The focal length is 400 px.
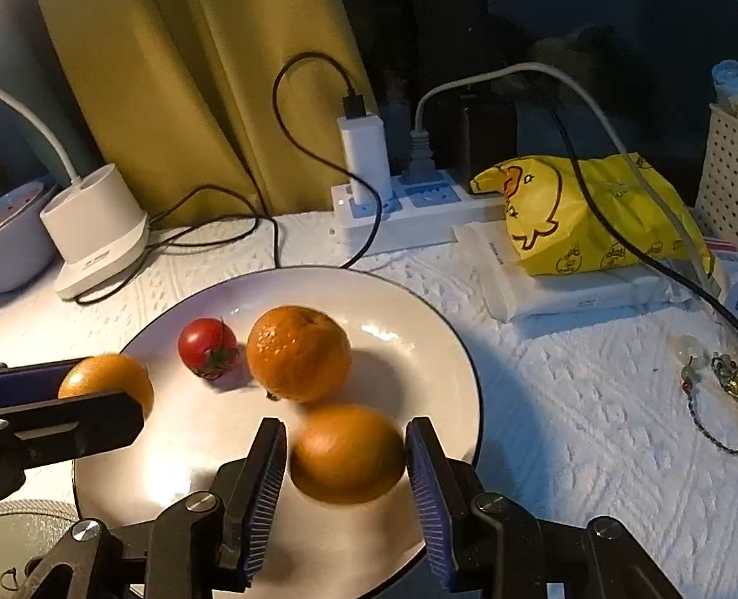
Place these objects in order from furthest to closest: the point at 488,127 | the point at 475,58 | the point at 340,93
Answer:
the point at 475,58
the point at 340,93
the point at 488,127

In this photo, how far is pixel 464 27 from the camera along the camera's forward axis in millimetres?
263

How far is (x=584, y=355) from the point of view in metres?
0.18

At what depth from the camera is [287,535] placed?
12.5cm

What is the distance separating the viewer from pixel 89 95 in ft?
0.82

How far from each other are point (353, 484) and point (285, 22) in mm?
270

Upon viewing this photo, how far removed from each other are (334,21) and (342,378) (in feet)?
0.72

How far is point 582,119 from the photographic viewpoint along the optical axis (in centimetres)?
36.3

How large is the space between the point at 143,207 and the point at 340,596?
370mm

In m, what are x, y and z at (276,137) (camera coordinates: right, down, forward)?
(-0.070, -0.128, 0.286)

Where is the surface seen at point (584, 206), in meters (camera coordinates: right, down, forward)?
(0.106, -0.047, 0.171)

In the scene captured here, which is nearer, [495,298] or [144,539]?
[144,539]

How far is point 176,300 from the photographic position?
256 mm

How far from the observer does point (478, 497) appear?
0.251 ft

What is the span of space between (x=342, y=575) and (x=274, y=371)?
8.2 centimetres

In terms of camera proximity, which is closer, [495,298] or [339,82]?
[495,298]

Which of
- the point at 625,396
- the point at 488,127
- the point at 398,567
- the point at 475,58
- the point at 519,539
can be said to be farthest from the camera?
the point at 475,58

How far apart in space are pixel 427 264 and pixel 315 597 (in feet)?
0.65

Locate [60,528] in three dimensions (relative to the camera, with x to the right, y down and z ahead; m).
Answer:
(-0.148, 0.108, 0.123)

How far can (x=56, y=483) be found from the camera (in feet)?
0.47

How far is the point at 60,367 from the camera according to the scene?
0.374ft

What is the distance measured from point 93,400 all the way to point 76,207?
0.28m
